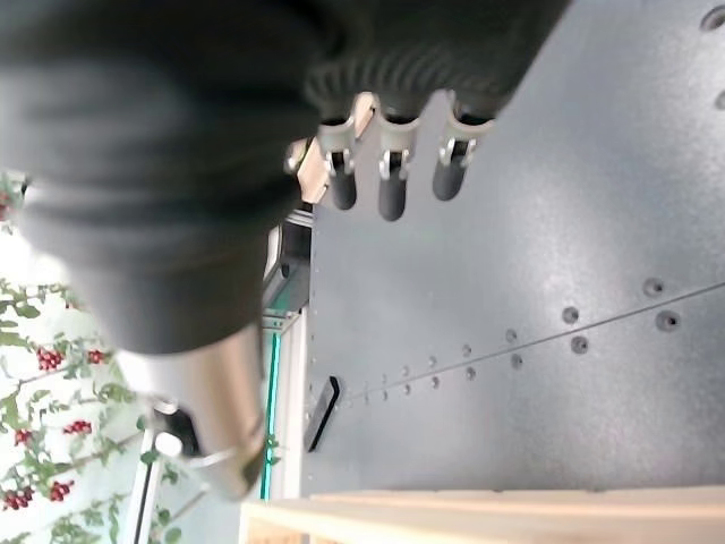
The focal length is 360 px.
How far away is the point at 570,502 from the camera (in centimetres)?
13.5

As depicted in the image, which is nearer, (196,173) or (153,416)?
(196,173)

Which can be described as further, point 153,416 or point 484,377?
point 484,377

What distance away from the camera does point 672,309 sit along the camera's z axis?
163 millimetres

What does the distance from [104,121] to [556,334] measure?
0.236 metres

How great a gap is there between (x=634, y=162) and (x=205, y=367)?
0.759 feet

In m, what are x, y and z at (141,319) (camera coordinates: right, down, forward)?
(-0.035, 0.005, 0.061)

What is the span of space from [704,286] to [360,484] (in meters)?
0.349

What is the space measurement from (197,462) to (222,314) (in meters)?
0.040

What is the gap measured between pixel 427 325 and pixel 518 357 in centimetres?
10.1

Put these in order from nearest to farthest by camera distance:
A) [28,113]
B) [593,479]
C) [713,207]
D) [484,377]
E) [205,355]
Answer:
[28,113] → [205,355] → [713,207] → [593,479] → [484,377]

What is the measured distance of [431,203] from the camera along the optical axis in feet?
1.161

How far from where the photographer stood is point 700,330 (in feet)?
0.501

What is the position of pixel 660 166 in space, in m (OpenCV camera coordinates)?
(0.160, -0.062, 0.176)

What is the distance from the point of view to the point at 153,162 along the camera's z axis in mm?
48

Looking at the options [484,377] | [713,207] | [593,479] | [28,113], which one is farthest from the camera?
[484,377]

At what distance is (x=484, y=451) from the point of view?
0.244 meters

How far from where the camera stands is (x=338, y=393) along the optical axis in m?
0.480

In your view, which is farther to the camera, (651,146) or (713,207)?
(651,146)

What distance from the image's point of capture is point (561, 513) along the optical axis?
11.9cm

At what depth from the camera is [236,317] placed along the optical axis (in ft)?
0.221

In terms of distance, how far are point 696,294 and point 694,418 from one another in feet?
0.178

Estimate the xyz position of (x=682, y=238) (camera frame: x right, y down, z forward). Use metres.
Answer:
(0.159, -0.024, 0.164)
